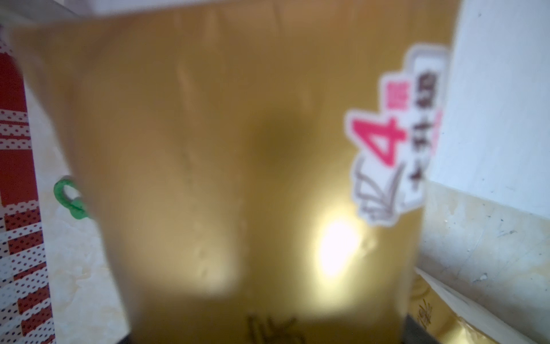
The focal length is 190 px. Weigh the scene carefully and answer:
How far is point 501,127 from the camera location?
0.113m

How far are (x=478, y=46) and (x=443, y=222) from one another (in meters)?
0.142

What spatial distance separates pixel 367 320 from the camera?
0.197 feet

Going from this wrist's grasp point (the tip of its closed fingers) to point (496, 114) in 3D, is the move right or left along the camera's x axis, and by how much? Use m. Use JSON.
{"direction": "right", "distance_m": 0.128}

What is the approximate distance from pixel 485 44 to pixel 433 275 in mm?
187

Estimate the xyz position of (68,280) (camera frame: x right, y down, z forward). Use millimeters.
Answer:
(-262, 130, 242)

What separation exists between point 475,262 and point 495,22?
191mm

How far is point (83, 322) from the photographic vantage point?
246mm

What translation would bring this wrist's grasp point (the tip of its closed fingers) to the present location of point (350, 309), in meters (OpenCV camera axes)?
(0.016, -0.022, -0.053)

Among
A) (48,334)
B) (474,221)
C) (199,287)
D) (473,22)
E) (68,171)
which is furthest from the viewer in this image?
(48,334)

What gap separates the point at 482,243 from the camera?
0.598ft

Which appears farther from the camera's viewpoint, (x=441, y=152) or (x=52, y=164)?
(x=52, y=164)

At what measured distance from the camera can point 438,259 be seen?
0.188 meters

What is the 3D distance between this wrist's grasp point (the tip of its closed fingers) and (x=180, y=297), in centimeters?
6.2

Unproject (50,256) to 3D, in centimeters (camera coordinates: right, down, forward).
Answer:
(-28.5, 10.3, 24.1)

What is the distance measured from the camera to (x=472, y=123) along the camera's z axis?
11.5cm

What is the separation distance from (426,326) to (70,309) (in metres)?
0.393

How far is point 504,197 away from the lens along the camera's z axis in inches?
4.67

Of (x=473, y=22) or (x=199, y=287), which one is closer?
(x=199, y=287)

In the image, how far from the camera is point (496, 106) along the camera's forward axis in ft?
0.368

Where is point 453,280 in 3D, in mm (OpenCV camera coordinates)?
(173, 102, 189)

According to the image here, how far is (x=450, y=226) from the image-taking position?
0.184 m

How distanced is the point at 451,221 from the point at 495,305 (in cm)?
9.1

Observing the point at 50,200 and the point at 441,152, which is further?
the point at 50,200

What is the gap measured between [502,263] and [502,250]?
0.012 meters

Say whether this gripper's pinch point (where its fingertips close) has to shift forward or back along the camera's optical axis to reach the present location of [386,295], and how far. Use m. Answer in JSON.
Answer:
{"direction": "back", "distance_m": 0.046}

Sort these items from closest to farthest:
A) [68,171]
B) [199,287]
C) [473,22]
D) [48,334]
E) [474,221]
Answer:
[199,287], [473,22], [474,221], [68,171], [48,334]
